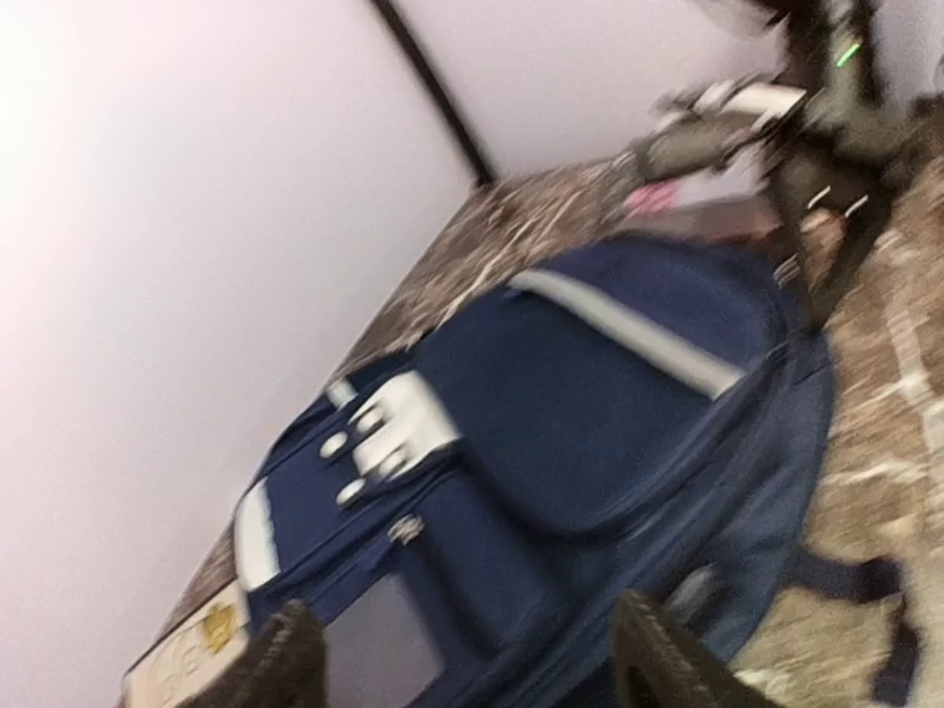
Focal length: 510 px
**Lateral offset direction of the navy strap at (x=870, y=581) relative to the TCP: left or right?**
Right

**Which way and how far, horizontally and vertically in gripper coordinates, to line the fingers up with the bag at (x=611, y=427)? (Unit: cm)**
6.8 cm right, then 3.6 cm down

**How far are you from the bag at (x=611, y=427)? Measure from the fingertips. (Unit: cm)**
Around 15.4 cm

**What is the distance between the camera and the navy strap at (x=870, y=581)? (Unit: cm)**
Around 18.3 cm

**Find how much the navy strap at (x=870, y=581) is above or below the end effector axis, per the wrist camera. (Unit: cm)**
9.5 cm down

